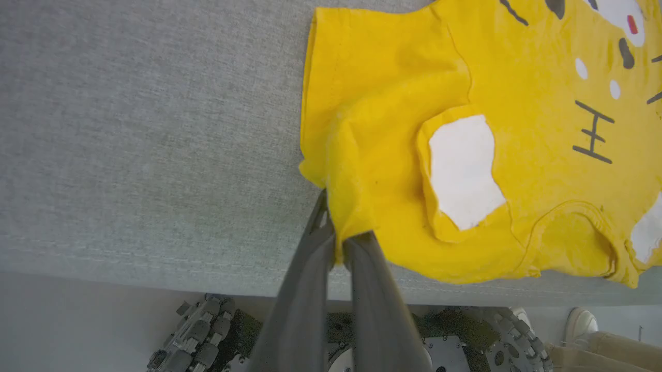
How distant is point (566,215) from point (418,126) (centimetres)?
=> 16.4
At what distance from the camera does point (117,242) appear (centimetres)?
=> 11.8
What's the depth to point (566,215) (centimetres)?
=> 19.7
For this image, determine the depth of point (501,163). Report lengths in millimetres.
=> 167
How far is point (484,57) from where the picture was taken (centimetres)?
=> 16.1
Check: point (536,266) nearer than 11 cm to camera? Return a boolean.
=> False
